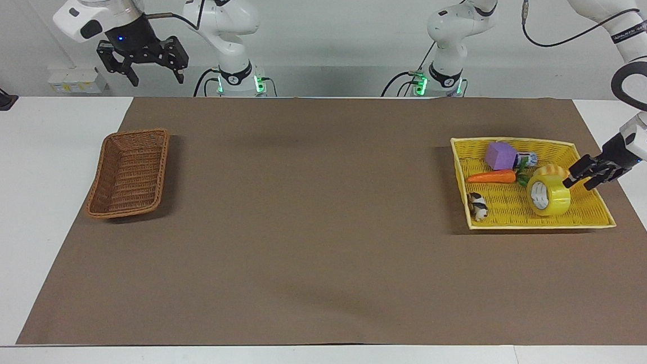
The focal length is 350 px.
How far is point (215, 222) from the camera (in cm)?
95.2
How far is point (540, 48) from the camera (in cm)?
184.4
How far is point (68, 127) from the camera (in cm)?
114.5
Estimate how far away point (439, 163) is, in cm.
107.9
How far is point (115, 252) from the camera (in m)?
0.90
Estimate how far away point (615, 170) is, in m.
0.82
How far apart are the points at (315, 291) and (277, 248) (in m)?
0.15
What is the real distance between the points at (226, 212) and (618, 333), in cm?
101.1
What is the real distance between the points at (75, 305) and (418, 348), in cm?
80.8
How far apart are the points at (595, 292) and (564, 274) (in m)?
0.07
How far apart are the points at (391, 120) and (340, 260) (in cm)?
52.5
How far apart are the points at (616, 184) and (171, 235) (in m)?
1.30
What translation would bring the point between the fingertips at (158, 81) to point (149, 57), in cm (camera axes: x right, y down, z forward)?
2.3, -2.6, -7.9
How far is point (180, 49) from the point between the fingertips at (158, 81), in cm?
10.4
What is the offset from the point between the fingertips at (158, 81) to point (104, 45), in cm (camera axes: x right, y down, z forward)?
-5.2, -4.3, -9.2
